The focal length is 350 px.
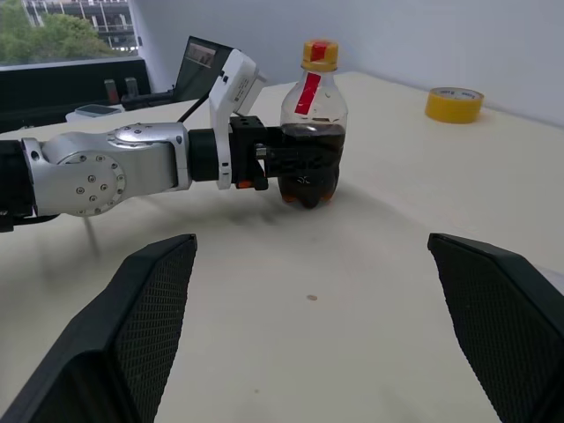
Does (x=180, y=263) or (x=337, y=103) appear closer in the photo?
(x=180, y=263)

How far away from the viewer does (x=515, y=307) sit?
0.218ft

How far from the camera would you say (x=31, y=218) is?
264 millimetres

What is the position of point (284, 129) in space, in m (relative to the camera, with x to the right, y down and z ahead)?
(0.007, -0.077, 0.328)

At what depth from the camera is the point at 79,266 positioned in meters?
0.31

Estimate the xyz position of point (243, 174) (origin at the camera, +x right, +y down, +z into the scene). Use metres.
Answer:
(-0.031, -0.034, 0.322)

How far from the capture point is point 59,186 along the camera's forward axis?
0.827 ft

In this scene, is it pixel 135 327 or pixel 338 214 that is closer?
pixel 135 327

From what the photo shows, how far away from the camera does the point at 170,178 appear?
30.4 centimetres

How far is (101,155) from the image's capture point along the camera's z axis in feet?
0.86

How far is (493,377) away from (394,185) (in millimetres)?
373

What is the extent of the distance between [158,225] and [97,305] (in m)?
0.31

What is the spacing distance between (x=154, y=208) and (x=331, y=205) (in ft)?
0.64

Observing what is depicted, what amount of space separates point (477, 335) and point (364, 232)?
273 mm

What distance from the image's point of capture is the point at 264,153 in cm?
31.6

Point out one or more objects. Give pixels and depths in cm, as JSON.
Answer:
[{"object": "bottle", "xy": [313, 132], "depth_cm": 32.4}]

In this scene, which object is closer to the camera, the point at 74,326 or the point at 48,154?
the point at 74,326

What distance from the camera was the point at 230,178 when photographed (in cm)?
31.6
